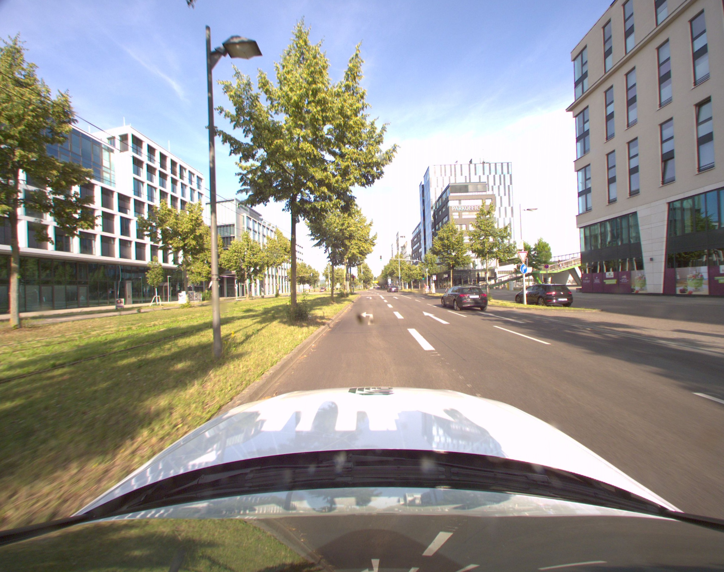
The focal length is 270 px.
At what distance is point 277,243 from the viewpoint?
40558mm

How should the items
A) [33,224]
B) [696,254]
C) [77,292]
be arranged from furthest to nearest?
1. [77,292]
2. [696,254]
3. [33,224]

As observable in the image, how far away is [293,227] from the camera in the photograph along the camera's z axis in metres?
10.6

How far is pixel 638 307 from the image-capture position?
49.0 ft

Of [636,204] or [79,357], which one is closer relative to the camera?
[79,357]

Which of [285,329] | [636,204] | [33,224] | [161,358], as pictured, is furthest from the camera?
[636,204]

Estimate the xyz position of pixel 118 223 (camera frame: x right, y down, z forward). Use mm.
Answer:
(-37010, -8892, 40336)

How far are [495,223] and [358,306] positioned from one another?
38.3 feet

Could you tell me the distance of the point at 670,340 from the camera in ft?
22.8

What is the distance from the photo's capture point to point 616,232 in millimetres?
24376

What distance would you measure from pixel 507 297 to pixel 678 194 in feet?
47.2

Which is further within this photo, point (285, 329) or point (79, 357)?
point (285, 329)

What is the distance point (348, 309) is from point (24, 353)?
1293cm

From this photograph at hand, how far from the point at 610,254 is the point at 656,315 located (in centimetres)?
1641

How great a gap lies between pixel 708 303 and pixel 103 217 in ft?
105

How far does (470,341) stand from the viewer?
719 centimetres

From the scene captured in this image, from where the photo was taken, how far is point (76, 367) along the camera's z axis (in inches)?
206

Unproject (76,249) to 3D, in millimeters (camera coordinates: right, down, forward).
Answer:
(-36971, -4383, 34456)

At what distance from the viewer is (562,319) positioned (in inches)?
442

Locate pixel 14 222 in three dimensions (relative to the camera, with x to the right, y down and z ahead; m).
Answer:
(-37.37, -6.45, 28.71)

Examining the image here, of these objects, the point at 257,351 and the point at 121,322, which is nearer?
the point at 257,351

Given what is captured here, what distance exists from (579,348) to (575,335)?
6.85 ft

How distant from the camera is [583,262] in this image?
92.1 ft
